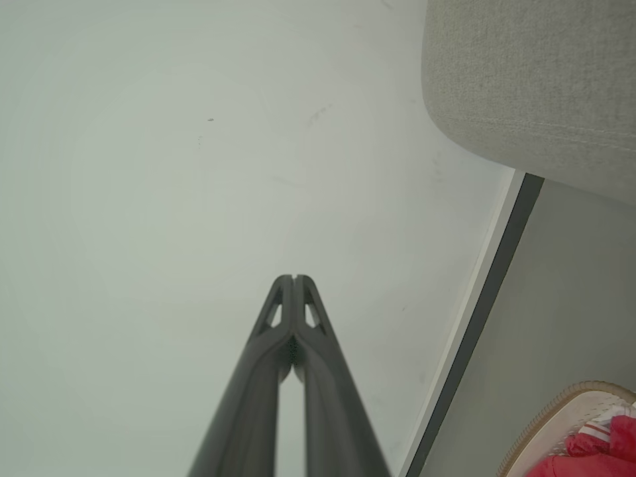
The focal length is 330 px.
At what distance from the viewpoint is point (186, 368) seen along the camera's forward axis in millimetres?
671

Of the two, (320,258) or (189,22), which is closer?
(189,22)

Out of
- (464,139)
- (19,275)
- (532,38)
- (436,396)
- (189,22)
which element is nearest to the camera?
(532,38)

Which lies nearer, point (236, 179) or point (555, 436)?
point (555, 436)

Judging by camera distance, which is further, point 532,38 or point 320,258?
point 320,258

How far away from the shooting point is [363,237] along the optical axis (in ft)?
1.990

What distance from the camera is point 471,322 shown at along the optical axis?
0.695 metres

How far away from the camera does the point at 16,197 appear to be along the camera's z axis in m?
0.507

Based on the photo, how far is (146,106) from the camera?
0.491m

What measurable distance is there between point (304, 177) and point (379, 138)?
0.453 ft

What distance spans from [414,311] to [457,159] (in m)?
0.308

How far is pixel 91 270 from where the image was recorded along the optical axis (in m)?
0.568

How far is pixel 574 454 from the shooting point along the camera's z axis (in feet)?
1.263

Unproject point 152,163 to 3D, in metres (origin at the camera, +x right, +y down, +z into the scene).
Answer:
(-0.274, -0.123, 0.521)

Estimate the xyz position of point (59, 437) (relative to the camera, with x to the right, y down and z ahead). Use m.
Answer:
(-0.646, 0.495, 0.703)

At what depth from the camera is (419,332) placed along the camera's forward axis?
698 mm

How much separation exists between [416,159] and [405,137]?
43 mm

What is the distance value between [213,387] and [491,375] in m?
0.619

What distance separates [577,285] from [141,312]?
30.84 inches

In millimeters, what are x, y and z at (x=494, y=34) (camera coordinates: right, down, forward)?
(127, -147, 245)

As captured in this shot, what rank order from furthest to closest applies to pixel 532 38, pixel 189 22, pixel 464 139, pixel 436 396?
pixel 436 396 > pixel 189 22 > pixel 464 139 > pixel 532 38

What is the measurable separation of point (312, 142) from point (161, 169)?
0.252 meters

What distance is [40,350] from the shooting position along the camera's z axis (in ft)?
2.008
